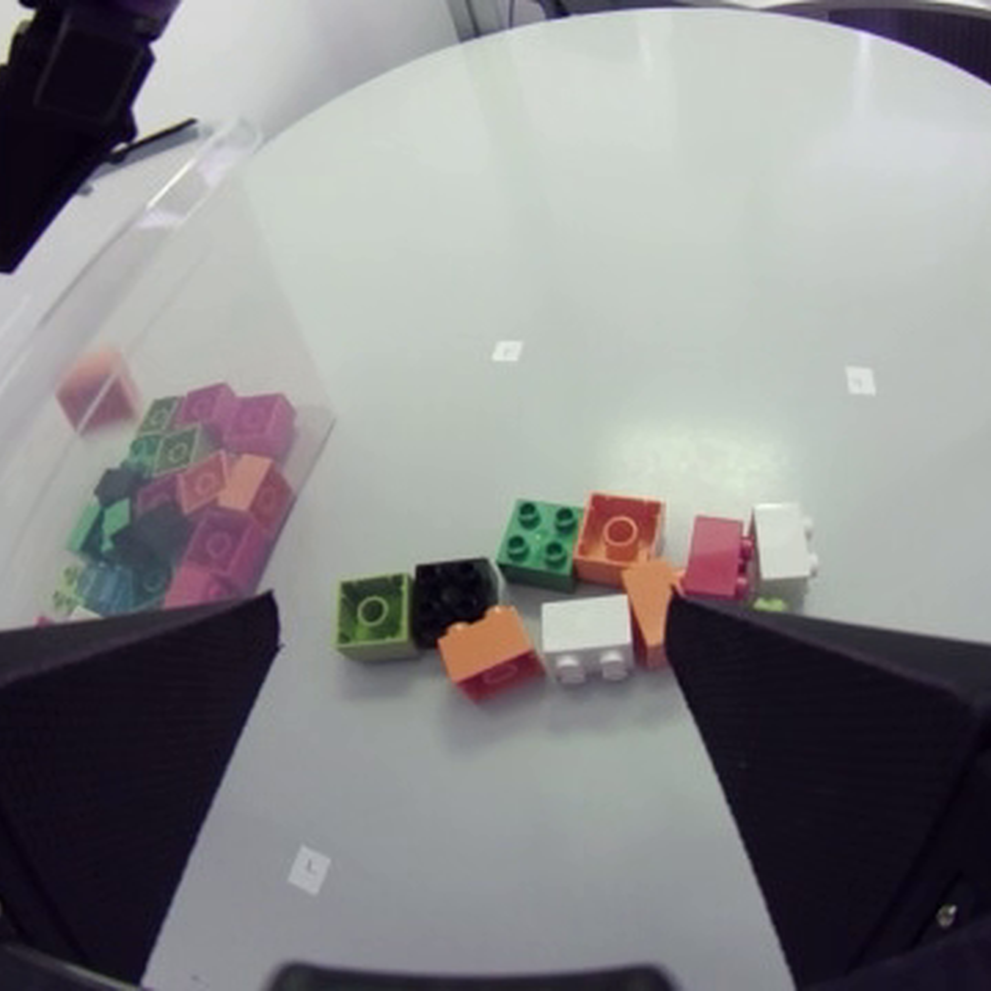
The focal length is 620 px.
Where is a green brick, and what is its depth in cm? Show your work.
Position in the image: (535, 554)
Edges: (533, 583), (546, 504)
Span in pixels = √((546 − 533)² + (583 − 504)²) = 80 px
Real span ≈ 3.3 cm
Depth = focal length × real span ÷ span in pixels = 620 × 3.3 ÷ 80 = 25.6 cm
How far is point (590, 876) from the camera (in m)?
0.18
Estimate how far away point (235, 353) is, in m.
0.26
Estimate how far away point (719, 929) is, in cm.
15.7
